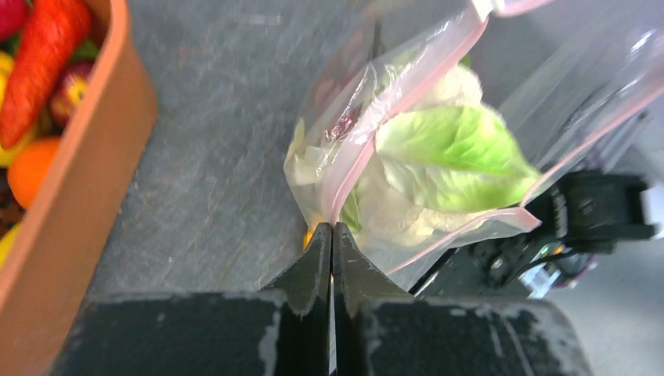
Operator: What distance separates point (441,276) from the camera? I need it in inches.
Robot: Around 16.6 inches
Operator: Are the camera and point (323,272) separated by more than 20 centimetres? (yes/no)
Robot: No
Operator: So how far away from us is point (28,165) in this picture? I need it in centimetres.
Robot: Around 27.3 centimetres
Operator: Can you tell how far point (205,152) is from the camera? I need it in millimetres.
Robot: Around 392 millimetres
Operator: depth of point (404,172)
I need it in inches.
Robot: Around 6.8 inches
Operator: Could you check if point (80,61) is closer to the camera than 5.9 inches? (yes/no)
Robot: No
